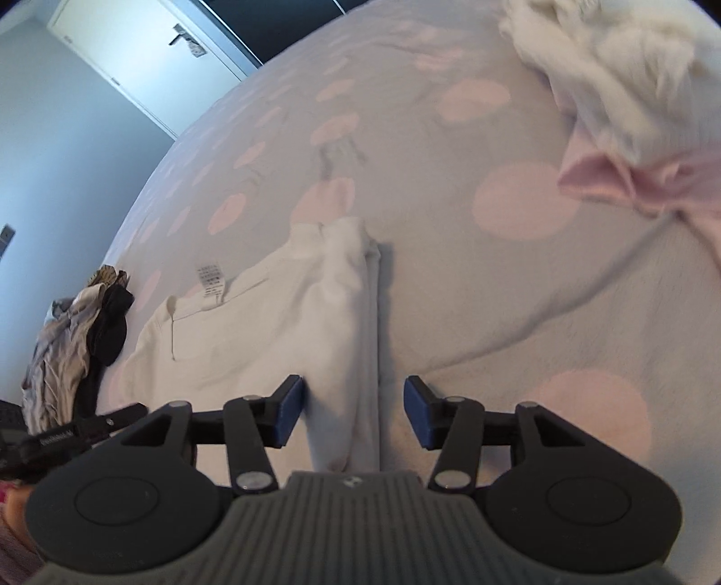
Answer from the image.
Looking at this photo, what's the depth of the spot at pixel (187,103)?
Roughly 204.1 cm from the viewpoint.
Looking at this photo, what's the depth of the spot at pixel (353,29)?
Roughly 69.3 cm from the viewpoint.
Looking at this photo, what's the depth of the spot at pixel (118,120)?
Roughly 178.7 cm from the viewpoint.
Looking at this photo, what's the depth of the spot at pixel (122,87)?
Roughly 178.6 cm from the viewpoint.
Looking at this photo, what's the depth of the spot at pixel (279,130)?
Roughly 49.6 cm from the viewpoint.
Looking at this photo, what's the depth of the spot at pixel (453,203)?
Roughly 22.0 cm from the viewpoint.
